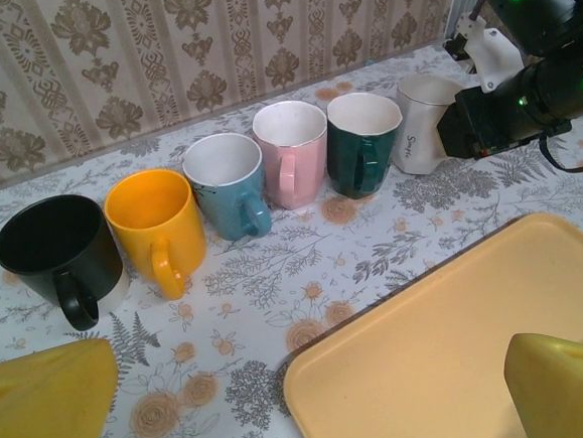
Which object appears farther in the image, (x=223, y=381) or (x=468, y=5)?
(x=468, y=5)

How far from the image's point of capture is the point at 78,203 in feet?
1.220

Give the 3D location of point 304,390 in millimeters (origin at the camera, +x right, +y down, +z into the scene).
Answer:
(12, 149, 342)

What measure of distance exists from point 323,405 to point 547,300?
25.3 centimetres

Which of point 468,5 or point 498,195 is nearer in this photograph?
point 498,195

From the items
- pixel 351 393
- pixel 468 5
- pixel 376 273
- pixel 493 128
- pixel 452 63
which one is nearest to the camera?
pixel 351 393

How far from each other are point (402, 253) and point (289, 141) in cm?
18.3

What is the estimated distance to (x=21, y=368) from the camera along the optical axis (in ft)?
0.254

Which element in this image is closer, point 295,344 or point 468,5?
point 295,344

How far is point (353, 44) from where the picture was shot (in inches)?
28.74

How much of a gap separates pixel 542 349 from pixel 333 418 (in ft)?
0.937

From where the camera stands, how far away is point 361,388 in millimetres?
343

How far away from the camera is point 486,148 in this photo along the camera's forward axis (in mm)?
362

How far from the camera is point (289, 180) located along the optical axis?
389 millimetres

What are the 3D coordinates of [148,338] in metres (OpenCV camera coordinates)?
(-0.138, 0.116, 0.384)

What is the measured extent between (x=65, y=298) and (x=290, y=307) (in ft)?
0.655

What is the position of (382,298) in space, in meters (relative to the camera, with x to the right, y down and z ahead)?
(0.094, 0.082, 0.405)

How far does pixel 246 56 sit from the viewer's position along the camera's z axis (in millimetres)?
635

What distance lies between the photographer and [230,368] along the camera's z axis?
36.3 cm

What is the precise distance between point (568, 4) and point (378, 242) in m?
0.275

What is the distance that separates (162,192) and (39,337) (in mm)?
183

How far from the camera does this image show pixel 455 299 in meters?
0.396

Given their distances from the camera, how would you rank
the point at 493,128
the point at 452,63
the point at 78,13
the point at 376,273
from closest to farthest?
the point at 493,128
the point at 376,273
the point at 78,13
the point at 452,63
